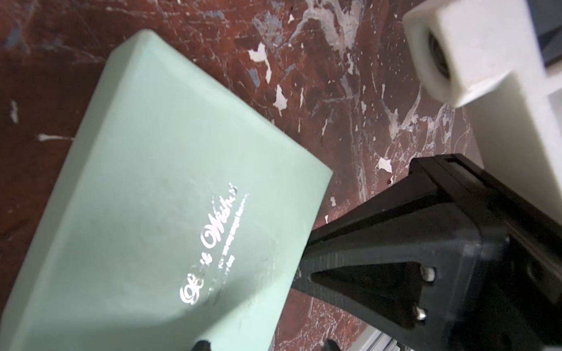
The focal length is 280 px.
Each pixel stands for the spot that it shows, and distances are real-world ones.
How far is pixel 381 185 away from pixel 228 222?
18.5cm

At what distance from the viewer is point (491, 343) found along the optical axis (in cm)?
10.5

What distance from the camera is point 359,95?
0.20 meters

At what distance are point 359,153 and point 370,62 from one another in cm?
6.0

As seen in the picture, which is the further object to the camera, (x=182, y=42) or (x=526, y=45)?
(x=182, y=42)

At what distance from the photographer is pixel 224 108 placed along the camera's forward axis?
8.9 centimetres

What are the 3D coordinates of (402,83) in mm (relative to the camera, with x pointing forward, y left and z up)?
(244, -100, 71)

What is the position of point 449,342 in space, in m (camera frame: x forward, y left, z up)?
(0.121, -0.073, -0.069)

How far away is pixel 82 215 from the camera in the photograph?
65 millimetres

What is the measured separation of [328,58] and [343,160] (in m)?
0.06

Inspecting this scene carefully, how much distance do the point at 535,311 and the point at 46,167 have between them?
6.47 inches

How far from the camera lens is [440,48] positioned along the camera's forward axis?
0.298ft

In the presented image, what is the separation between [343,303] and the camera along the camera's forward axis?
134 millimetres

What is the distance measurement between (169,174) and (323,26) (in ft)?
0.43

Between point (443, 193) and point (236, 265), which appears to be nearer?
point (236, 265)

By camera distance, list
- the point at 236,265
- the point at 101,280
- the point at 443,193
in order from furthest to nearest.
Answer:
1. the point at 443,193
2. the point at 236,265
3. the point at 101,280

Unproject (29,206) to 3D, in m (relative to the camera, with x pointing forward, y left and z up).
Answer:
(0.084, 0.081, -0.010)

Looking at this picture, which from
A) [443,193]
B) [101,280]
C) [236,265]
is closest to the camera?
[101,280]

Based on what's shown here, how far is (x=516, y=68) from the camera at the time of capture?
85 mm

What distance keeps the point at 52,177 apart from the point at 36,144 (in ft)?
0.04

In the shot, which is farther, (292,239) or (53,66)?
(292,239)

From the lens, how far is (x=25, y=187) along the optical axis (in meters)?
0.08

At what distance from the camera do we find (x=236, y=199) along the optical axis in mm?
96
